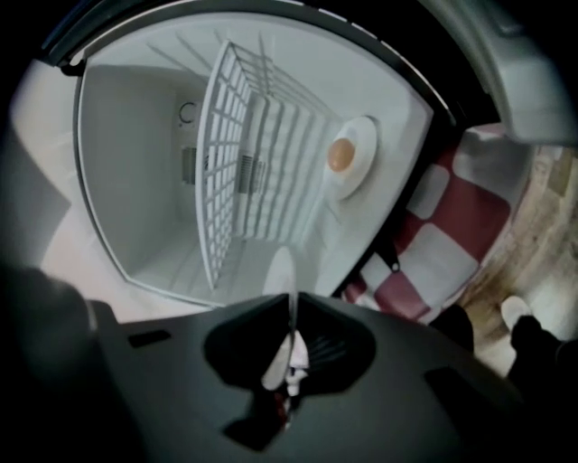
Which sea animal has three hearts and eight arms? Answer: The octopus
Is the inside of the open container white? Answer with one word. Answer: Yes
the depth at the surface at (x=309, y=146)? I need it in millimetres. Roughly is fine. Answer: ~272 millimeters
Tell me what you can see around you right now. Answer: I'm looking down into an open white container with a white grid divider inside, and something that looks like a fried egg lies to the right of the divider. Outside the container, on the right, there is a red and white checkered cloth and a wood-look floor. Dark parts of my own gripper fill the bottom of the view.
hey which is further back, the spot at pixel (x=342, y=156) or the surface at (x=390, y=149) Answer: the spot at pixel (x=342, y=156)
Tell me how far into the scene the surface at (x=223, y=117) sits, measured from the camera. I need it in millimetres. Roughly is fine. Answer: ~126 millimeters
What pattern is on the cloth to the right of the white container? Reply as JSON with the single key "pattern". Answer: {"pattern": "checkered"}
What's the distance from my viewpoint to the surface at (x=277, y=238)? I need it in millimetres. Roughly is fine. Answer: ~403 millimeters
